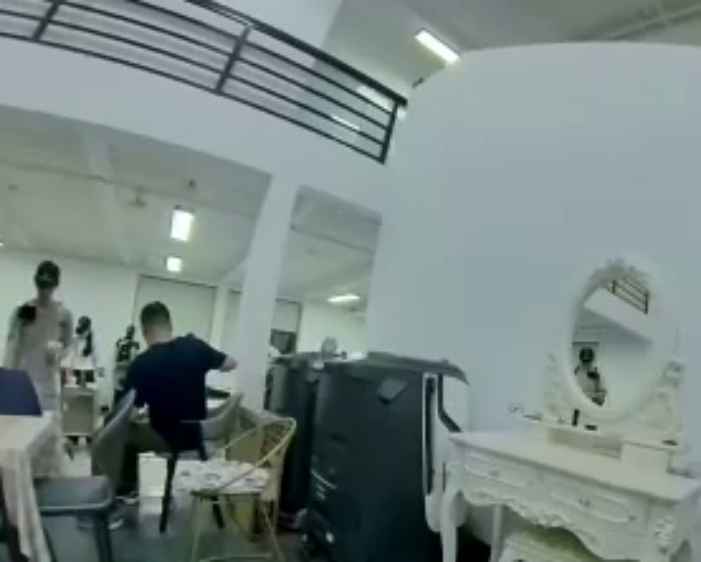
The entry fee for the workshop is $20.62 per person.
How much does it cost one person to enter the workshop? It costs $20.62 per person.
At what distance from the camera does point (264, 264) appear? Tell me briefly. Maybe 3.19 m.
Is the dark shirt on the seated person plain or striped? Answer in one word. Plain
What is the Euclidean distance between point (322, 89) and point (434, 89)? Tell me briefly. I get 0.98 m.
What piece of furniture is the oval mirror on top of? A white dressing table
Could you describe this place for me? It is a bright indoor space with white walls, ceiling lights and a dark metal railing on an upper level. A person in a dark shirt is seated with their back to the camera near some chairs, and another person stands at the left. On the right are a large dark machine-like object and a white dressing table with an oval mirror.
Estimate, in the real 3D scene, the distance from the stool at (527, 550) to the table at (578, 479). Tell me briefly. approx 0.41 m
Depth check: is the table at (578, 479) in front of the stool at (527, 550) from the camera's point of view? yes
